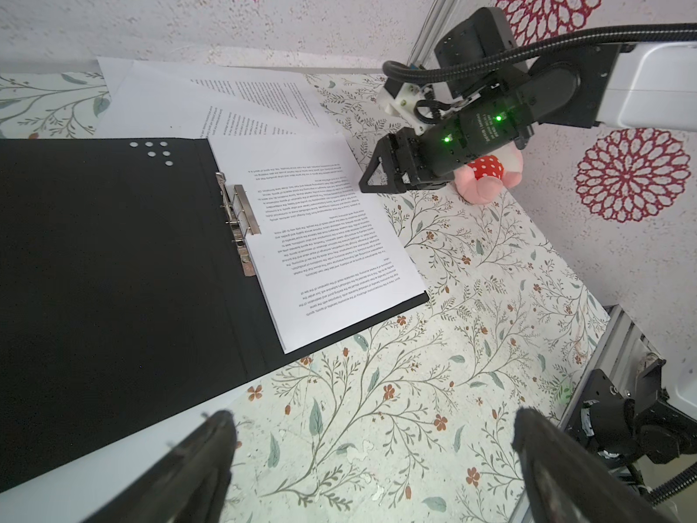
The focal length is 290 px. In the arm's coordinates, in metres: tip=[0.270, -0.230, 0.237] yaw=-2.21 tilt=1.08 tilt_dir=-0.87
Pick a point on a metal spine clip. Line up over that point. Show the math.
Metal spine clip: at (240, 216)
Where the gripper would land: (280, 449)
Gap right in the picture ≈ -0.087 m
Gap up in the picture ≈ 0.233 m
Picture right, in the arm's axes = (cos(yaw), sin(yaw)) = (cos(-2.21), sin(-2.21)) = (-0.597, -0.803)
Picture up, in the arm's axes = (-sin(yaw), cos(yaw)) = (0.803, -0.597)
Move = gap right × picture right + gap up × picture up = -0.087 × (-0.597, -0.803) + 0.233 × (0.803, -0.597) = (0.239, -0.069) m
Target = tip + move = (0.270, -0.230) + (0.239, -0.069) = (0.509, -0.299) m
Length of the move = √(0.239² + (-0.069)²) = 0.249 m
Lined up before moving (within 0.02 m)? 0.249 ≥ 0.02, so no
